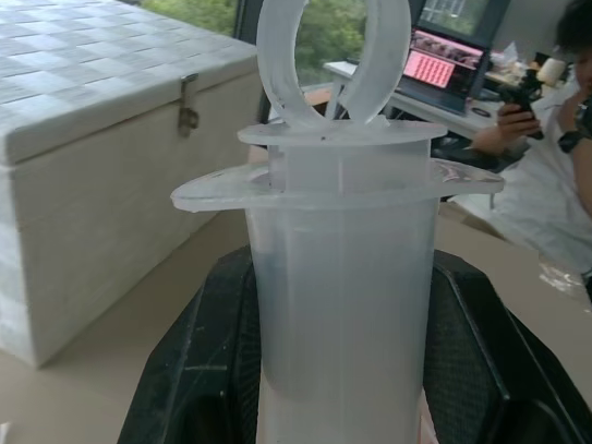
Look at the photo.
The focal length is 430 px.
Depth reading at the surface at 296,362 (centimetres)? No need to be exact. Write numbers in words.
Eight centimetres.

Work out how far the surface at 14,25 is from the camera's viewpoint. In centimetres, please. No need to be exact. Write numbers in words.
Thirty-four centimetres.

how far between the surface at 511,338 and the surface at 301,327
In centimetres, please. No need to be exact. Write numbers in words.
Four centimetres.

Quick one: depth of the surface at 511,338 (centimetres)? No need to be exact. Write numbers in words.
Six centimetres.

Check whether the distance from the camera to the surface at 414,202 exceeds 3 centimetres.
Yes.

